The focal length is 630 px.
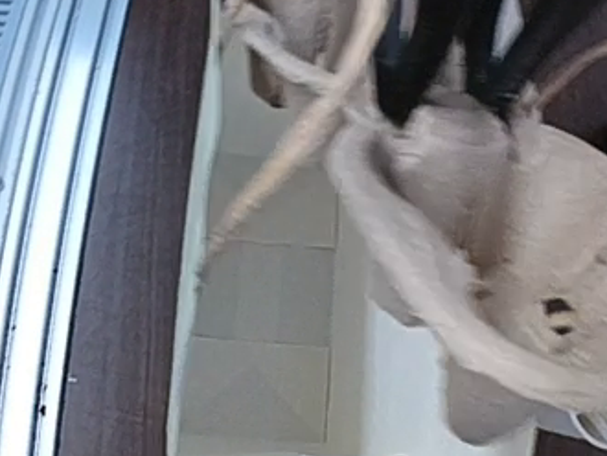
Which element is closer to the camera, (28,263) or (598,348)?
(598,348)

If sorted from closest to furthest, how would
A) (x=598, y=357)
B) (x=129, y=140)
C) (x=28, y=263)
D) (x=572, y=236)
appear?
(x=598, y=357) < (x=572, y=236) < (x=28, y=263) < (x=129, y=140)

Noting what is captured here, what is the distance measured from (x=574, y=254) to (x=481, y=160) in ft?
0.133

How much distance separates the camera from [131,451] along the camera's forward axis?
403 mm

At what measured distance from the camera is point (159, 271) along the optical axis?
1.433 ft

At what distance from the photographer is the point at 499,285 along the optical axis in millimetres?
184

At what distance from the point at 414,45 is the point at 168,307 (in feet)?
1.044

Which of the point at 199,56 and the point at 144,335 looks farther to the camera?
the point at 199,56

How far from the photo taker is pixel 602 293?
16.4cm

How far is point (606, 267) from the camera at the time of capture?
0.539 feet

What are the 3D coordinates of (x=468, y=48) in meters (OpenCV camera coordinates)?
(0.053, -0.056, 0.188)

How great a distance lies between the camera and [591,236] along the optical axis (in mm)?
170

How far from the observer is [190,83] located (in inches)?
18.65

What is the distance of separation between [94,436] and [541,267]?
333 millimetres

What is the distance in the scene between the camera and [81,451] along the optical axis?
0.396 meters

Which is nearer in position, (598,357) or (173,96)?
(598,357)

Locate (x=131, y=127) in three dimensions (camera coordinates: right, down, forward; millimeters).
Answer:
(-130, -75, 458)

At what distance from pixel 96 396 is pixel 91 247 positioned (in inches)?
4.21

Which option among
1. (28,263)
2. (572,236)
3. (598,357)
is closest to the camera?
(598,357)

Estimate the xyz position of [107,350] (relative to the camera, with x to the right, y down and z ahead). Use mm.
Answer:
(-135, 87, 416)

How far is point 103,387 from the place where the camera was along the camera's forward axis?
40.9cm

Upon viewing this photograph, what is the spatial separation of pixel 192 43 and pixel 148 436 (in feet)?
1.001

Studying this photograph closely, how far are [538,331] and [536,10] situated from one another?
0.091m
